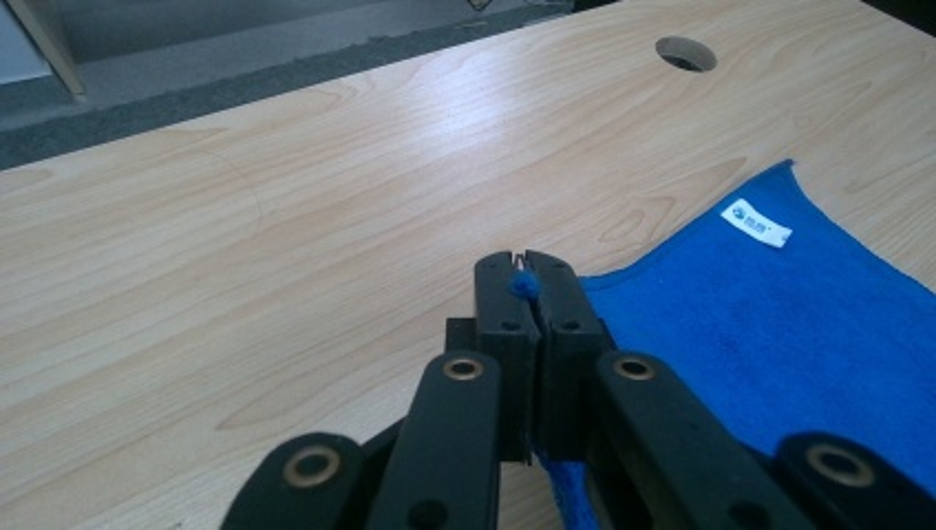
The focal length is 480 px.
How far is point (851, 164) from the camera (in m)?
0.315
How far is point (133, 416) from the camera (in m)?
0.180
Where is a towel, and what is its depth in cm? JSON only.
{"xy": [773, 321], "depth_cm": 22.7}
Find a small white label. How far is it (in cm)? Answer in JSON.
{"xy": [758, 224], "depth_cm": 26.4}
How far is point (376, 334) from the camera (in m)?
0.210
